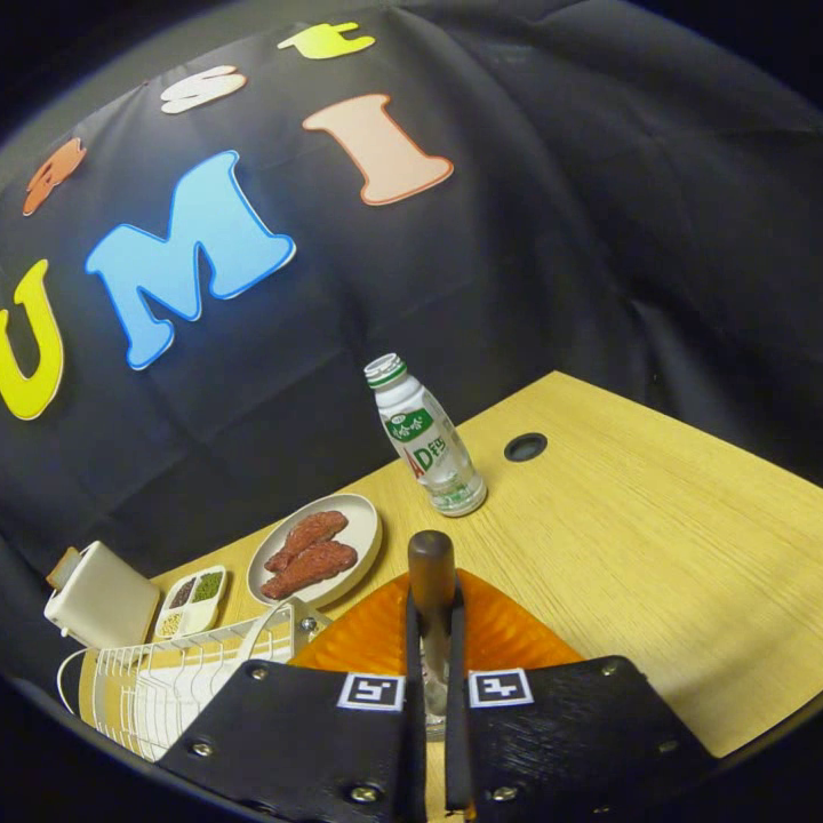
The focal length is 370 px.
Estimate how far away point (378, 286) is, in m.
0.53
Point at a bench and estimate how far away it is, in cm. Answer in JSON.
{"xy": [665, 560], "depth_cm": 21.8}
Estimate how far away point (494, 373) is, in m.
0.62
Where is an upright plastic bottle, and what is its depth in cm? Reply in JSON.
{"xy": [432, 440], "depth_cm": 34.1}
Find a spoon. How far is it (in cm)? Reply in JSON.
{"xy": [432, 570], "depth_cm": 10.1}
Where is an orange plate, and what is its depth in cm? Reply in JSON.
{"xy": [494, 634], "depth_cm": 9.3}
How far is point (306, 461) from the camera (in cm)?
59.1
